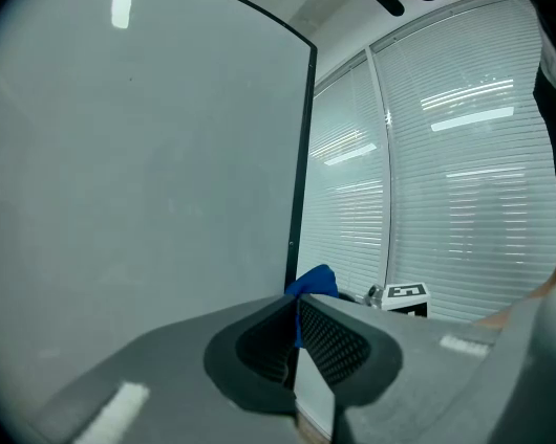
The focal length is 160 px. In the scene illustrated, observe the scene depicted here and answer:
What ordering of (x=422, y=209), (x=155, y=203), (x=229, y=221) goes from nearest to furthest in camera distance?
(x=155, y=203) < (x=229, y=221) < (x=422, y=209)

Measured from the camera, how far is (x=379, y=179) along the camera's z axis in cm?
54.0

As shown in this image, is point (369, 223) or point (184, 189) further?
point (369, 223)

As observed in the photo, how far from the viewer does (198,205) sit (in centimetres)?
17.4

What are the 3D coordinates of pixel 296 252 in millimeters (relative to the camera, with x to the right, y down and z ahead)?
(28, 49, 245)

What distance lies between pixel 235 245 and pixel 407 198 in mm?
571

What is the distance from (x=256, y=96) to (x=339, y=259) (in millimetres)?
690

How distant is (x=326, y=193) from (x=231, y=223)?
0.694 meters

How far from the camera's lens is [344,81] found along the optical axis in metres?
0.702

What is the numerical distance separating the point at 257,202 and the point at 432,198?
54.8cm

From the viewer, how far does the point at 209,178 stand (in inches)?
7.00

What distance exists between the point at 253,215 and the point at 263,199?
26mm

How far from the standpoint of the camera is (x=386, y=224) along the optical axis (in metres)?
0.495

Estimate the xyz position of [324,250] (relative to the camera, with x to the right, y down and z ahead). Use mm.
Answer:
(236, 149, 778)

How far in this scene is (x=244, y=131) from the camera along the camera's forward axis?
0.636 feet

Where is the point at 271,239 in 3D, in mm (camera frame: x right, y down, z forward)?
(-10, 25, 223)

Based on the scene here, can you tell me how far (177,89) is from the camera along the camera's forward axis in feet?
0.468

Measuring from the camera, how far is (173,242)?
162 mm

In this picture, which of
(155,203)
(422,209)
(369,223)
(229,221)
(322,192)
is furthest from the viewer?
(322,192)

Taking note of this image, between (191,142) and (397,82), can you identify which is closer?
(191,142)

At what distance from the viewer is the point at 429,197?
0.379 meters

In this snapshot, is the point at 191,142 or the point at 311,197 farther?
the point at 311,197

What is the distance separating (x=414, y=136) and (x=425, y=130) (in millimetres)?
47
